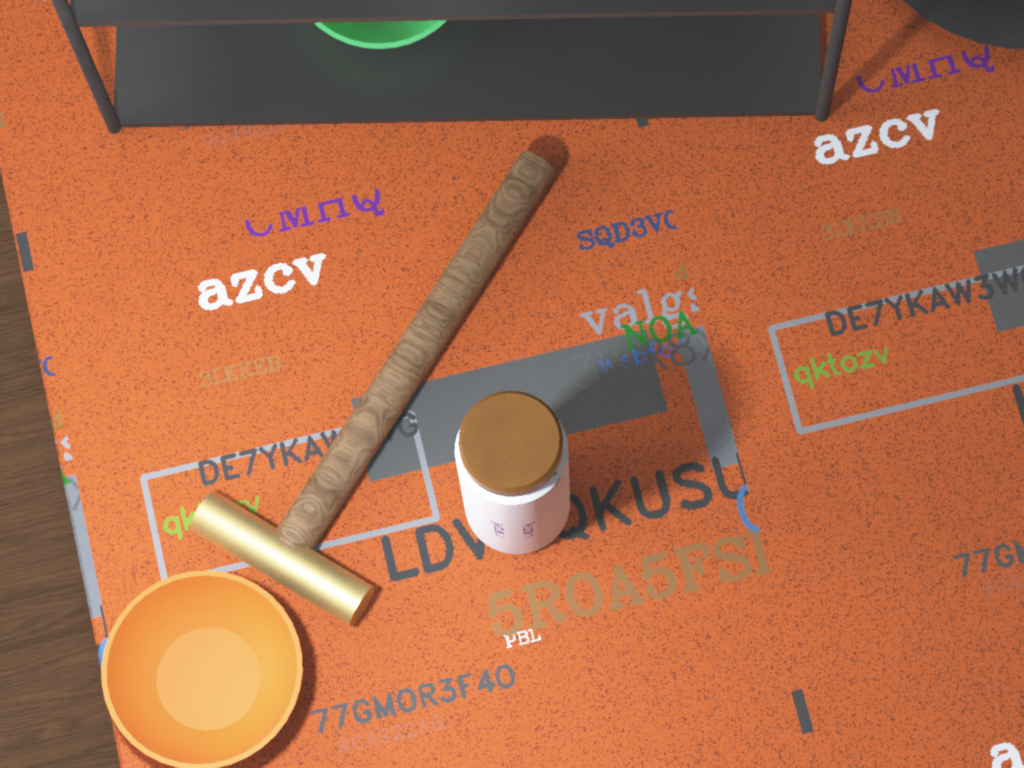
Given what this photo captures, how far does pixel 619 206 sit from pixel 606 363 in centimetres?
9.9

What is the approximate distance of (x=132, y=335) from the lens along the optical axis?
5.714 feet

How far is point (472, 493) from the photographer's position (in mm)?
1590

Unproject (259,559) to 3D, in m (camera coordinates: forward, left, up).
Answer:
(1.676, 0.145, -0.101)

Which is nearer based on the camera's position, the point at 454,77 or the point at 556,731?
the point at 556,731

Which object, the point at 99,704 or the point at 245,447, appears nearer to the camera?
the point at 245,447

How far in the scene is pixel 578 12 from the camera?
162.1 centimetres

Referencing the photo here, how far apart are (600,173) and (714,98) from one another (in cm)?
8.3

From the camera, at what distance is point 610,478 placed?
1708 millimetres

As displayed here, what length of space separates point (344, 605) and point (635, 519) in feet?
0.584

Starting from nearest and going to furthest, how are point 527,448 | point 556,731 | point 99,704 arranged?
point 527,448
point 556,731
point 99,704

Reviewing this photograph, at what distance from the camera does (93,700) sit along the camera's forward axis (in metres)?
2.314

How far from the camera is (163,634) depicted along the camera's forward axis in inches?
66.18

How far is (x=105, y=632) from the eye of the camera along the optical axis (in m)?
1.691

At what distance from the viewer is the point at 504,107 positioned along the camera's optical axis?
177.0cm

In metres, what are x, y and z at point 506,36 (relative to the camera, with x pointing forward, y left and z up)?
(1.783, 0.003, 0.213)

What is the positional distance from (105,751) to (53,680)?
0.236 ft
